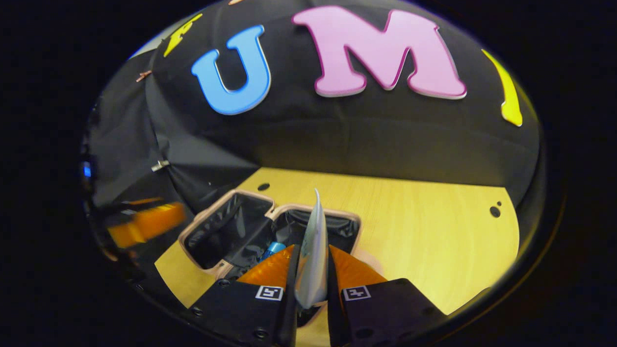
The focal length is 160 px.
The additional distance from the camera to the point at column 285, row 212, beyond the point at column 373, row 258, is 6.5 inches.
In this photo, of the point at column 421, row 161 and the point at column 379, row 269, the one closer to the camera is the point at column 379, row 269.
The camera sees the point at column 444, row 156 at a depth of 13.1 inches.
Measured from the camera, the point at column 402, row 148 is 15.1 inches away.
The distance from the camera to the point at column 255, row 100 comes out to 15.0 inches.
